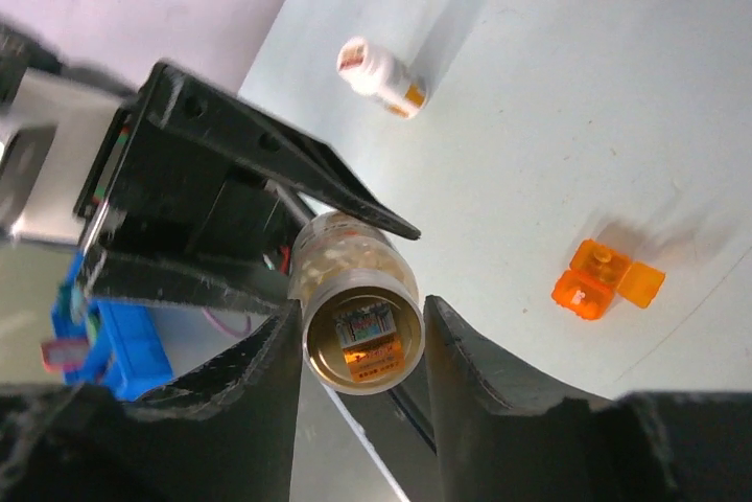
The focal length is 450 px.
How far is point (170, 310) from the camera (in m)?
0.789
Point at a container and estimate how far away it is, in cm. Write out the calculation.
Pixel: (380, 77)
Edge pixels: (371, 97), (394, 56)
Size in the image = √((394 − 371)² + (97 − 56)²) = 47 px
Real size ≈ 4.5 cm
Distance = focal length × real size ÷ size in the image = 450 × 4.5 ÷ 47 = 43.1 cm
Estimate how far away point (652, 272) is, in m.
0.310
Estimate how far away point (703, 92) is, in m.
0.341
